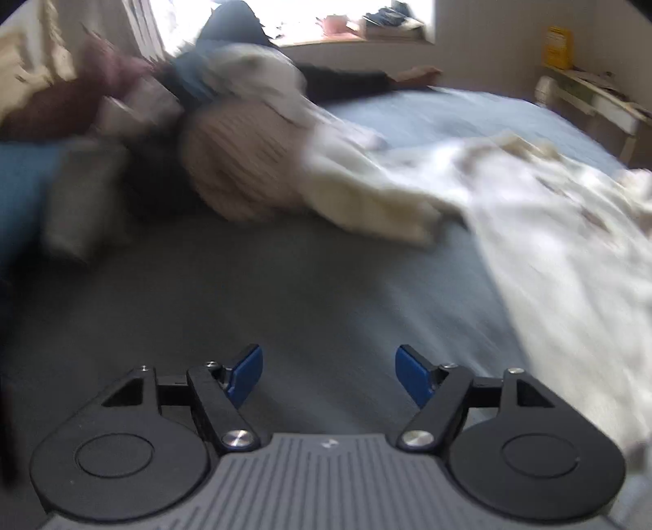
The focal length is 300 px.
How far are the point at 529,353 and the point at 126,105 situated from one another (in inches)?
27.37

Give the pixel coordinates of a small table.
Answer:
(590, 97)

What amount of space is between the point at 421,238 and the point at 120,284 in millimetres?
406

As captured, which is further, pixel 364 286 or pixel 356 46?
pixel 356 46

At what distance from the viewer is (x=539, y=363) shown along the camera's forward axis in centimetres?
22.4

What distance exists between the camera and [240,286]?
1.084 ft

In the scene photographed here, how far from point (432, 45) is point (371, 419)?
1893 mm

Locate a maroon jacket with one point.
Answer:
[82,94]

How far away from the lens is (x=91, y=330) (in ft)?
0.97

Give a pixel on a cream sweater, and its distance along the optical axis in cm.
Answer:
(549, 228), 33.8 cm

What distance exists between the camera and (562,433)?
0.154ft

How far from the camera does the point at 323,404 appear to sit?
0.785 feet

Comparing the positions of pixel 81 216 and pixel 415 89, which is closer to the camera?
pixel 81 216

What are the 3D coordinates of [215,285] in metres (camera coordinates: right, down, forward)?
(-0.131, 0.011, 0.333)

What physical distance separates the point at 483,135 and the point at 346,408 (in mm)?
672

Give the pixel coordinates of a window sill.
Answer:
[344,38]

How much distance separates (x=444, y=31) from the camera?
1.21 m

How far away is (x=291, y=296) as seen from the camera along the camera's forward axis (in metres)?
0.32

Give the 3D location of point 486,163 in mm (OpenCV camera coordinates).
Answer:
(284, -203, 464)

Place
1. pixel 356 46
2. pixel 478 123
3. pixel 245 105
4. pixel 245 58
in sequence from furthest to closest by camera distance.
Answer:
pixel 356 46 → pixel 478 123 → pixel 245 105 → pixel 245 58

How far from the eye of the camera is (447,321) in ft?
0.93
